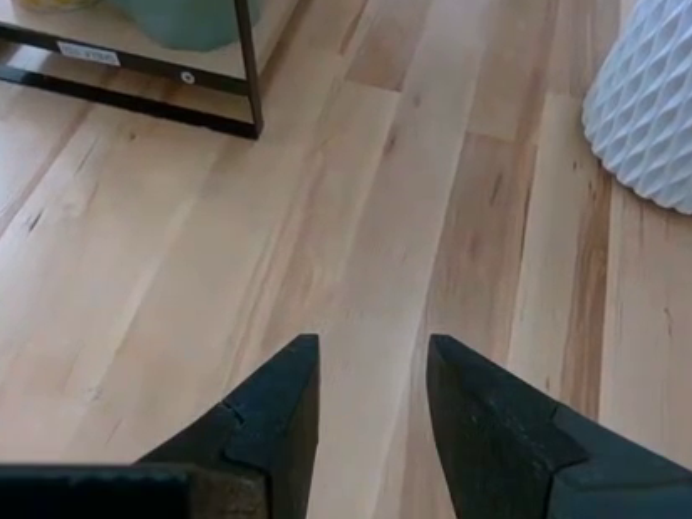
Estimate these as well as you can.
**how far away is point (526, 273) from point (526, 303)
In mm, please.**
~17 mm

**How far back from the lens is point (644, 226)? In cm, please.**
It's 30 cm away.

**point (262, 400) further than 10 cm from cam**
no

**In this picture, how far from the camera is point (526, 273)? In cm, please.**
About 28 cm.

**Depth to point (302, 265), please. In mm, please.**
280 mm from the camera.

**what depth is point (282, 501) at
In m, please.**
Looks like 0.06 m.

